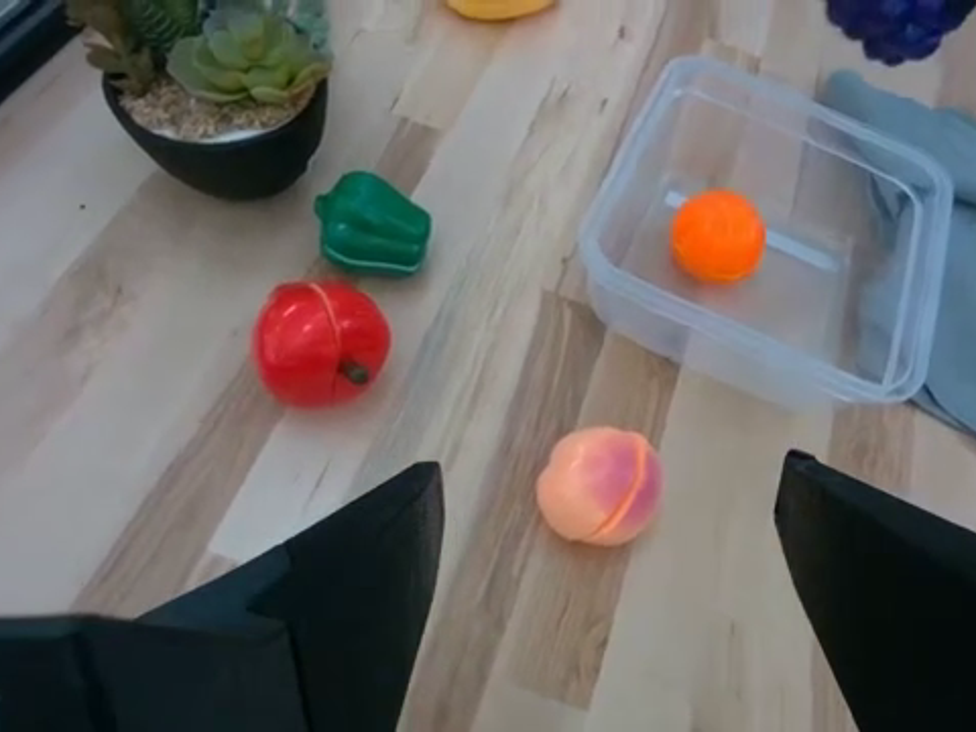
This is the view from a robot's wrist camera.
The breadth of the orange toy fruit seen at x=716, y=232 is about 5 centimetres.
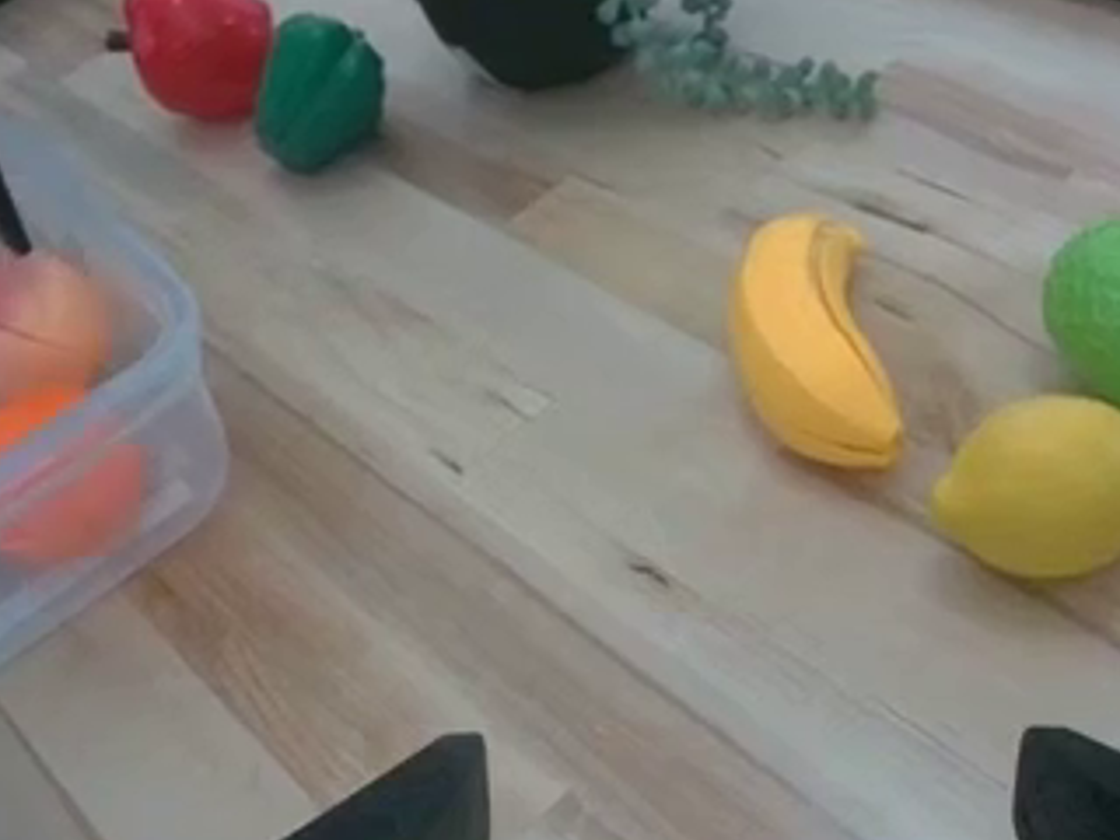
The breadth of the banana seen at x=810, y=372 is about 4 centimetres.
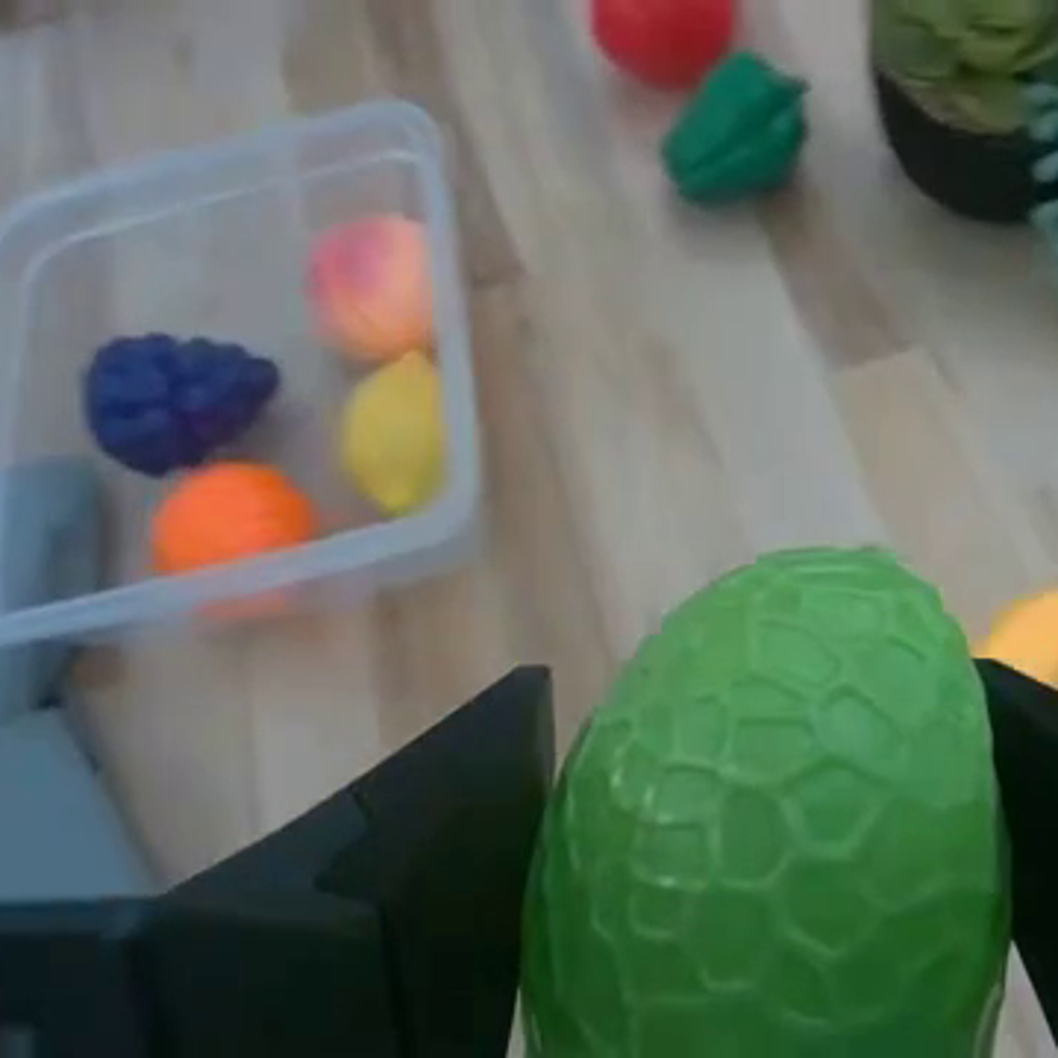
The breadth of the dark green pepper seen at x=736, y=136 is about 4 centimetres.
